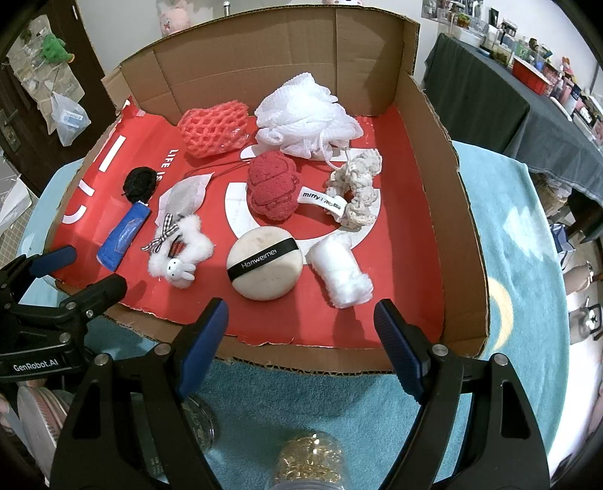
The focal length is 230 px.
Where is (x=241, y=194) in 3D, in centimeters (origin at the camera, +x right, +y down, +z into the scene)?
(-5.3, -4.5, 20.0)

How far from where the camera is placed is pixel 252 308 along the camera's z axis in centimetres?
15.5

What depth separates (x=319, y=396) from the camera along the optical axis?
0.13 m

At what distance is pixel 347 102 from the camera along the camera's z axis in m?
0.23

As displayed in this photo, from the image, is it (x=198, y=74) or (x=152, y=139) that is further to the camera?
(x=152, y=139)

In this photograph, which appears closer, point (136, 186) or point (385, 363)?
point (385, 363)

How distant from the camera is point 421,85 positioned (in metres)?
0.83

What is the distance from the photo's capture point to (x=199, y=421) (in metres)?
0.12

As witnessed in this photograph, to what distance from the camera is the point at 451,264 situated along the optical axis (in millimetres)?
113

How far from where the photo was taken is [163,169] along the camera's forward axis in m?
0.23

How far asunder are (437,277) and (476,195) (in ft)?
0.46

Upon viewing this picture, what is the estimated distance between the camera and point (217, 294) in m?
0.16

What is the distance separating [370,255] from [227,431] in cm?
16.8

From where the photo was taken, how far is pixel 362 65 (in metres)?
0.18

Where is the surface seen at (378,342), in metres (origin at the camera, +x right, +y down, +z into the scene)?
(0.051, 0.064, 0.138)

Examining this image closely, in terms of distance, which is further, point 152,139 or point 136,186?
point 152,139

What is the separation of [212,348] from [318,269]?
0.09m

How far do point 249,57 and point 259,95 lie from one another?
0.05 m

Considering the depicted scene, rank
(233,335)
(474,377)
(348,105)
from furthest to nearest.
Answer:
(348,105) > (233,335) > (474,377)

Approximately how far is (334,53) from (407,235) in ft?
0.64

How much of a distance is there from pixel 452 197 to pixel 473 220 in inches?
1.00

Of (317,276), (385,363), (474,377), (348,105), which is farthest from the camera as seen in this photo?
(348,105)

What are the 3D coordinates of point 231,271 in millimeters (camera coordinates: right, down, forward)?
(-49, 19, 158)
